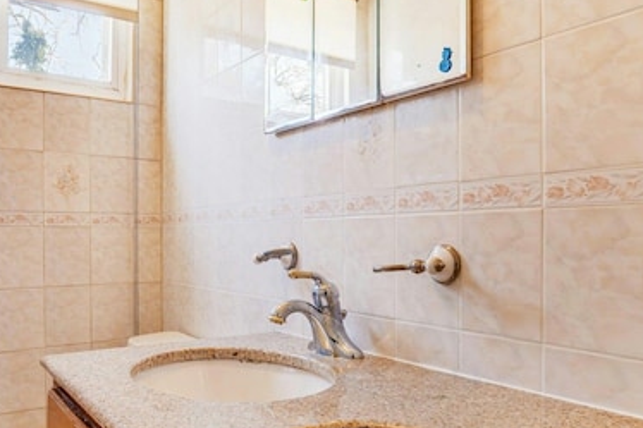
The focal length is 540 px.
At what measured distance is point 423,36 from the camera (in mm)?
1075

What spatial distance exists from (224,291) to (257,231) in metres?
0.29

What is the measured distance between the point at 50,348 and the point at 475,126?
68.8 inches

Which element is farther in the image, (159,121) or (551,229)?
(159,121)

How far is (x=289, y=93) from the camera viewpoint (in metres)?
1.45

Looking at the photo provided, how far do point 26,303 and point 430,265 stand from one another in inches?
62.7

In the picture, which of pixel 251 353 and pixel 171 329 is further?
pixel 171 329

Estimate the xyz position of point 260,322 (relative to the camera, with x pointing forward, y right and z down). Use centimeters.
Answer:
(154, -18, 32)

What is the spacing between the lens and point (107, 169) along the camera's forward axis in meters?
2.11

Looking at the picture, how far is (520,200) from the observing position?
35.6 inches

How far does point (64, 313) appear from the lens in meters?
1.99

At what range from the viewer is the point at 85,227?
6.72 ft

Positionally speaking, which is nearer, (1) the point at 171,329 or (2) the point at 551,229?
(2) the point at 551,229

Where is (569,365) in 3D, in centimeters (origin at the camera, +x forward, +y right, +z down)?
(83, 37, 23)

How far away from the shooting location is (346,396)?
2.86 ft

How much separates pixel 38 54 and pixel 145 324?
1.13 meters

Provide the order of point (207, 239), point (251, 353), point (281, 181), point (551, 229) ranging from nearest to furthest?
point (551, 229)
point (251, 353)
point (281, 181)
point (207, 239)

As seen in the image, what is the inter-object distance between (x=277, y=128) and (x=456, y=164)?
0.62m

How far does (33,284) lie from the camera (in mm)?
1929

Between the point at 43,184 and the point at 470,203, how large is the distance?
1.64 m

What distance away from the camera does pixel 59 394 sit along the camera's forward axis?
109 cm

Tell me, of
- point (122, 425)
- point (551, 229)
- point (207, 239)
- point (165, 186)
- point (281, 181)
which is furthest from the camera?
point (165, 186)

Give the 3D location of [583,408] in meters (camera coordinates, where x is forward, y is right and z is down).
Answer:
(0.80, 0.38, 0.28)
